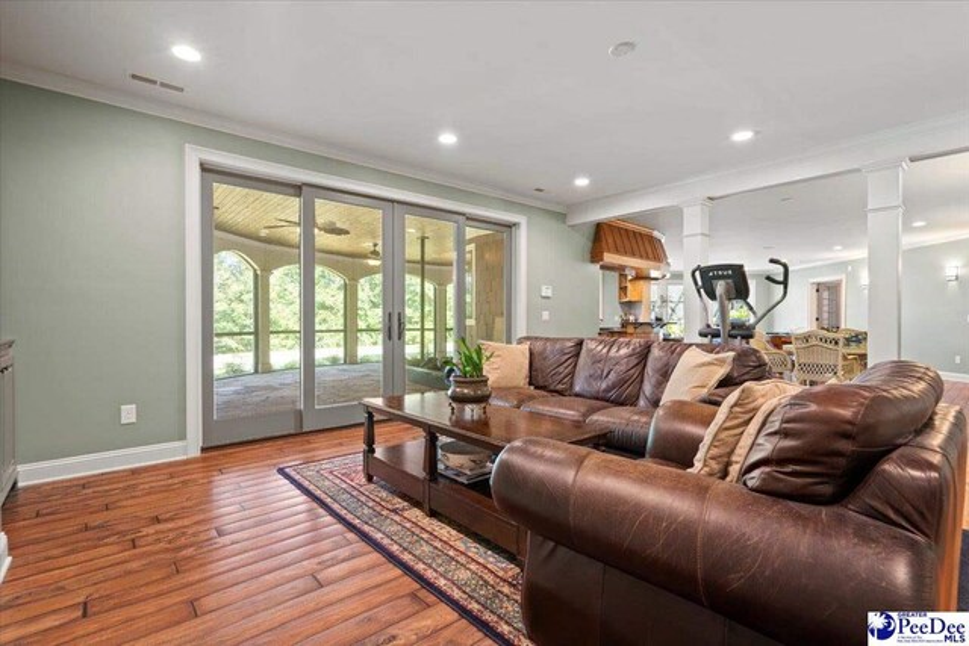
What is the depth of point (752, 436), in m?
1.267
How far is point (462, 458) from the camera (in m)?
2.459
